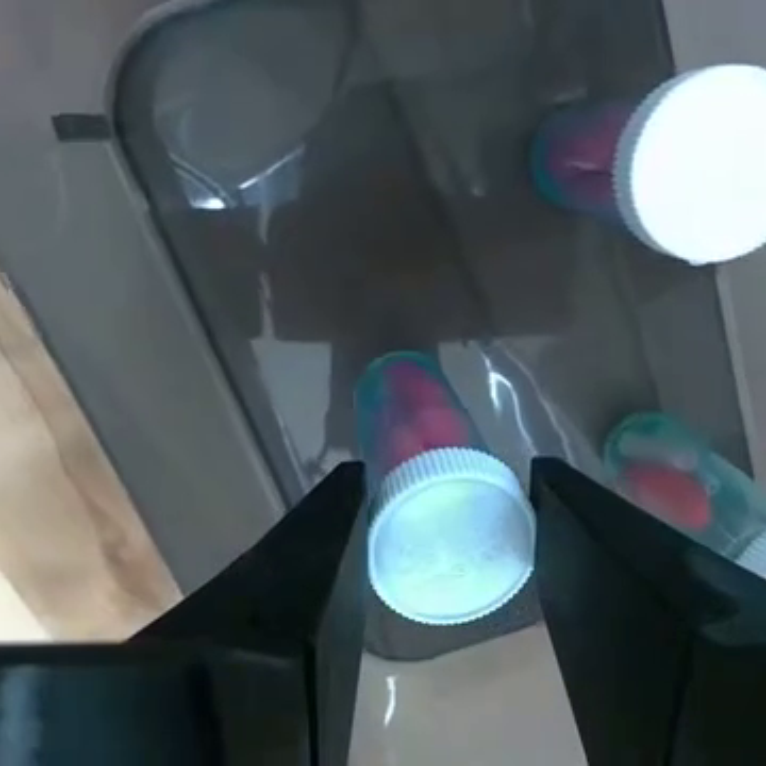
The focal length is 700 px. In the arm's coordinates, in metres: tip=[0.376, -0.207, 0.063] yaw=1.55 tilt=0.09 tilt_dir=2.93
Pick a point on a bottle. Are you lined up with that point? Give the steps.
Bottle: pixel (439, 522)
Where the gripper would land: (462, 496)
Error right in the picture: about -0.005 m
Error up in the picture: about 0.002 m
Picture right, in the arm's axes = (cos(yaw), sin(yaw)) = (cos(1.55), sin(1.55)) = (0.021, 1.000)
Picture up, in the arm's axes = (-sin(yaw), cos(yaw)) = (-1.000, 0.021)
Move = error right * picture right + error up * picture up = -0.005 * (0.021, 1.000) + 0.002 * (-1.000, 0.021) = (-0.002, -0.005) m
New position = tip + move = (0.376, -0.207) + (-0.002, -0.005) = (0.374, -0.212) m
Distance to move = sqrt((-0.002)^2 + (-0.005)^2) = 0.005 m
Lined up (within 0.02 m)? 0.005 < 0.02, so yes
